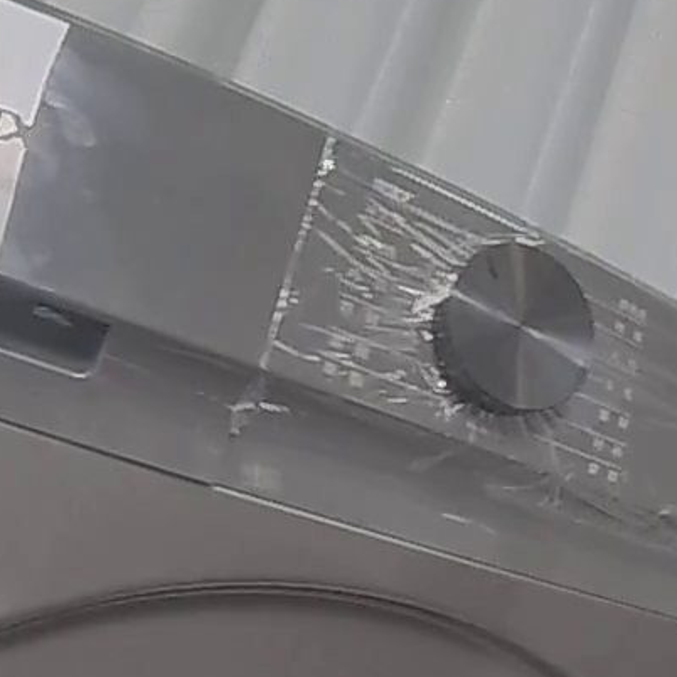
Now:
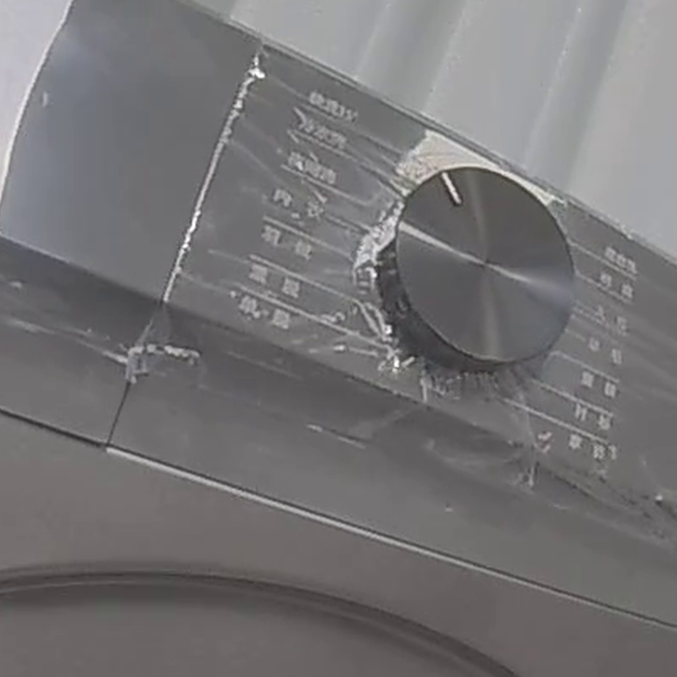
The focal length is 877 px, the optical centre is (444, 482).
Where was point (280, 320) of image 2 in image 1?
[355, 380]
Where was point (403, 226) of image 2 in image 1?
[453, 293]
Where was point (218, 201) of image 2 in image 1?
[302, 280]
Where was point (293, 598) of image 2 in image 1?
[362, 602]
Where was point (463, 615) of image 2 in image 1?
[500, 613]
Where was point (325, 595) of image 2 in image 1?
[388, 598]
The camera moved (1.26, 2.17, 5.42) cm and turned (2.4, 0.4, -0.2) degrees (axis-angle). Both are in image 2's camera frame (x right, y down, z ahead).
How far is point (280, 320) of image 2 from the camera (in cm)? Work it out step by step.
Match in image 1: (355, 380)
Lens distortion: small
Corrected for the turn = (355, 380) rotated by (-2.4, -0.4, 0.2) degrees = (349, 417)
Disparity in y = 417 - 320 = 97 px
Pixels from centre = 417 - 482 = -65 px
Depth = (focal length * move down - pixels from centre * move ahead) / disparity = (877 * 2.17 - (-65) * 5.42) / 97 = (1903.09 - (-352.3)) / 97 = 2255.39 / 97 = 23.3 cm
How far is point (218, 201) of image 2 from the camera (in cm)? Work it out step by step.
Match in image 1: (302, 280)
Lens distortion: too large to triangulate
Estimated depth: about 22.5 cm
